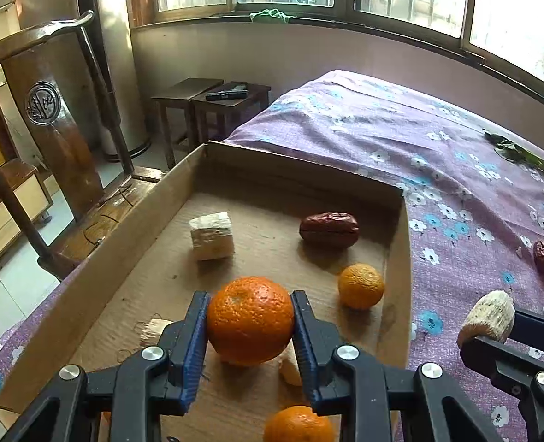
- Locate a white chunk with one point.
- (x=212, y=235)
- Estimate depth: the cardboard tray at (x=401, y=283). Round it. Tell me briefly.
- It's about 19 cm away.
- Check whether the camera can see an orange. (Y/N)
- Y.
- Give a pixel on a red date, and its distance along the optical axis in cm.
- (x=328, y=230), 22 cm
